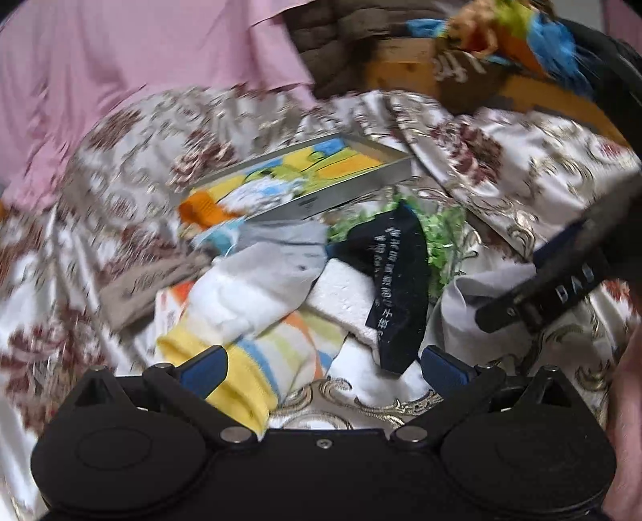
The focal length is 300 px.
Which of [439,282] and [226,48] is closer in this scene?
[439,282]

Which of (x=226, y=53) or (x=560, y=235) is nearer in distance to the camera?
(x=560, y=235)

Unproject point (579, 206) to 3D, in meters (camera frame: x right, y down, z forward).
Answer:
(0.341, -0.095, 0.287)

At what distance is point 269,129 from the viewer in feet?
2.106

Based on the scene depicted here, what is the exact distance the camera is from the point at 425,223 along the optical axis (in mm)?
304

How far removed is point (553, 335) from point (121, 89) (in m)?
1.214

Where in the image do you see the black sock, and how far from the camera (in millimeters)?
[397,281], 240 millimeters

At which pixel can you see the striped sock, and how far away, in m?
(257, 360), 0.196 m

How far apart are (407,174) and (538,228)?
0.218 meters

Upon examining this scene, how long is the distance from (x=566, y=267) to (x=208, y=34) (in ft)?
3.985

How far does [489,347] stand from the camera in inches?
7.79

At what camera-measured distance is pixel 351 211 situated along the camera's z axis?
0.339 metres

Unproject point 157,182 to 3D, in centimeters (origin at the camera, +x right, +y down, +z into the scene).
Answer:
(-33.8, -19.1, 51.9)

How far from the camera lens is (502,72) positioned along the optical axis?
41.8 centimetres

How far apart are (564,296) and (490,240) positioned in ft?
0.797

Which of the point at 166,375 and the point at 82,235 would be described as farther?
the point at 82,235

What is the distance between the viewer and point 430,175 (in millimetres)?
425

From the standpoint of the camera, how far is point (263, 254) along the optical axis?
22.9 centimetres

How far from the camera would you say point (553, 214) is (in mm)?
321
